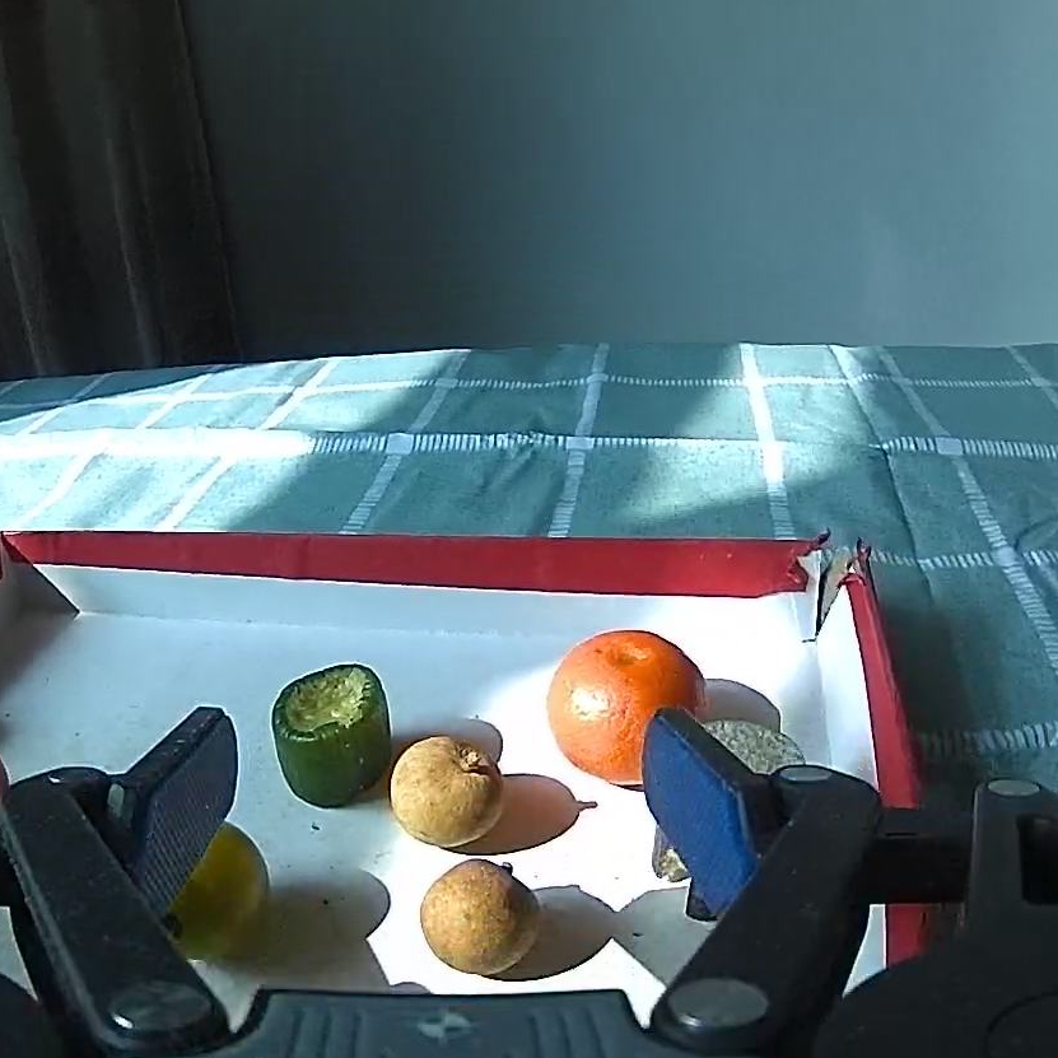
From the camera's view, which of right or left makes the statement 'the matte tan longan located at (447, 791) lies to the ___ of the orange located at (616, 681)' untrue?
Answer: right
If the arm on the image's right takes whichever of the two is further right, which does it take, the matte tan longan or the orange located at (616, 681)?
Answer: the orange
